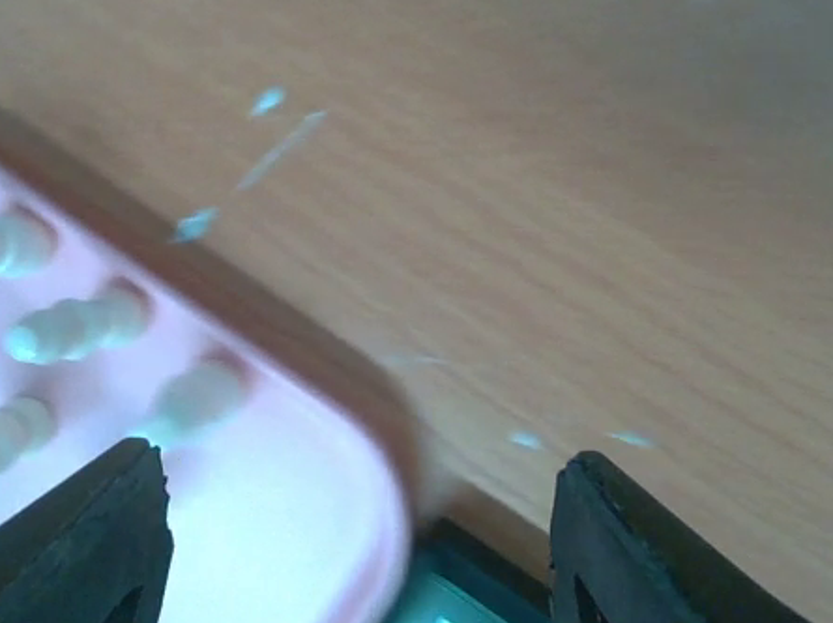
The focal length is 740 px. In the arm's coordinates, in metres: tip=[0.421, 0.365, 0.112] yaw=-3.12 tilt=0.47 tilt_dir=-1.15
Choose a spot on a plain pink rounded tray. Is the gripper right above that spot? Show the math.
Plain pink rounded tray: at (289, 513)
Spot straight below the gripper: (438, 358)
Error right in the image ~ -0.038 m
Error up in the image ~ -0.042 m
Image right, in the arm's axes = (cos(yaw), sin(yaw)) = (cos(-3.12), sin(-3.12)) = (-1.000, -0.022)
Image up, in the arm's axes = (-sin(yaw), cos(yaw)) = (0.022, -1.000)
Move = error right * image right + error up * image up = -0.038 * (-1.000, -0.022) + (-0.042) * (0.022, -1.000) = (0.037, 0.043) m
Goal = tip + move = (0.421, 0.365) + (0.037, 0.043) = (0.458, 0.408) m
Length of the move = sqrt(0.037**2 + 0.043**2) = 0.057 m
Lined up (within 0.02 m)? 0.057 >= 0.02, so no
